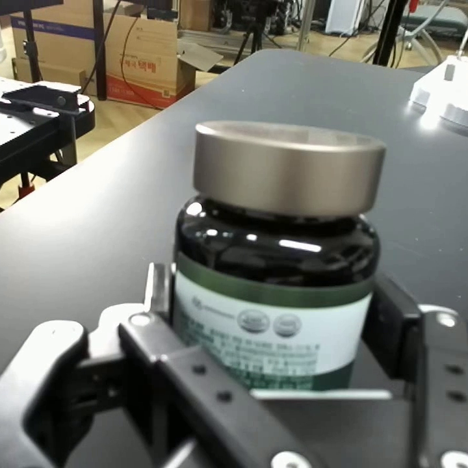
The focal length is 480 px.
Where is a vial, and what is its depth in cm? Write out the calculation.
Position in the image: (277, 242)
Endpoints: (175, 249), (377, 264)
Apparent size = sqrt((377 - 175)^2 + (264 - 249)^2) = 203 px
Actual size: about 5.5 cm
Depth = focal length * actual size / apparent size = 480 * 5.5 / 203 = 13.0 cm
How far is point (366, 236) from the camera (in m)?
0.129
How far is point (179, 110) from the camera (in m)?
0.570
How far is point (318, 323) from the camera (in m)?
0.123
